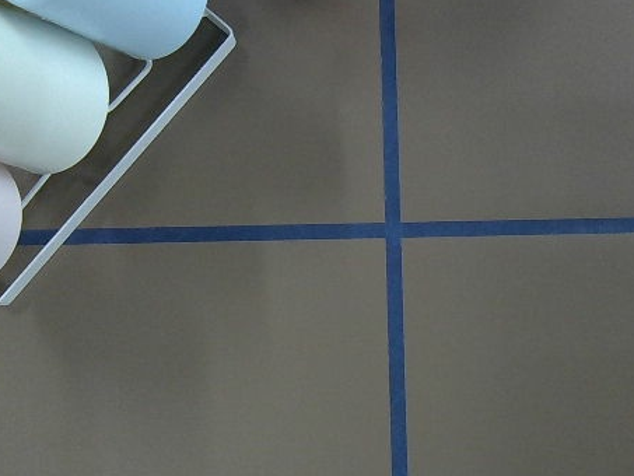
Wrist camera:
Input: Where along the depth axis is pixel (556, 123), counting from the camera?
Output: 423 millimeters.
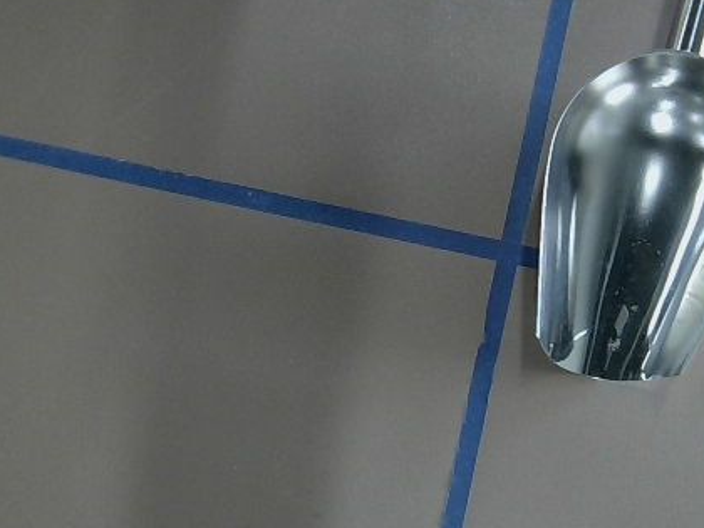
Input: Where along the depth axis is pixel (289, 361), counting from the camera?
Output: 367 millimeters.
